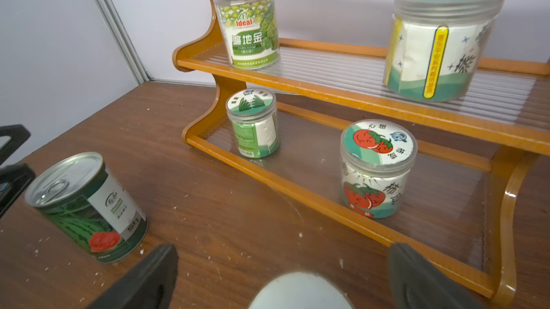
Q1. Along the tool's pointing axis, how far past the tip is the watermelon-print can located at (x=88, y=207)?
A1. 12.8 centimetres

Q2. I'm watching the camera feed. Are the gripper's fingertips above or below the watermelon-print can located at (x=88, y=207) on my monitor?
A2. below

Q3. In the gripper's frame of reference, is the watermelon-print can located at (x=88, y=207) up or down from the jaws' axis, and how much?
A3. 10.2 centimetres down

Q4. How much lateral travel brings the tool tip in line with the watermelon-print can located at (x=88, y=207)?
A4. 20.9 centimetres left

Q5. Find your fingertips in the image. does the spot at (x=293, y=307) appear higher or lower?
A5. lower

